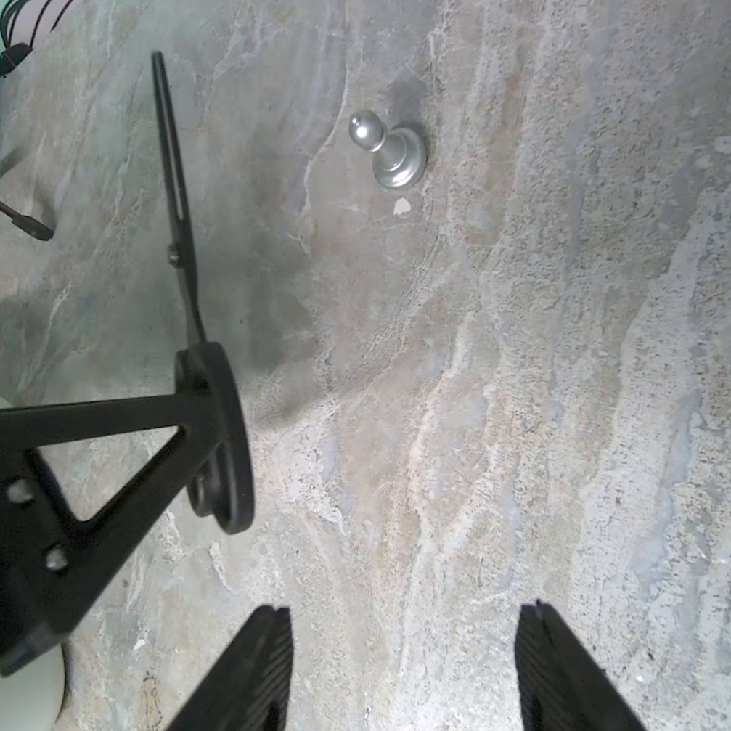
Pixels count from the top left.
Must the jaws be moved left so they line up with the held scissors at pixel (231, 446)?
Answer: yes
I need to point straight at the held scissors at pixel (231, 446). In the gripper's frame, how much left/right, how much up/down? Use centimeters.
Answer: Move 6.3 centimeters left and 2.6 centimeters down.
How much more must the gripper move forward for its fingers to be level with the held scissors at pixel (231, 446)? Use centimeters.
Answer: 9.0 centimeters or so.
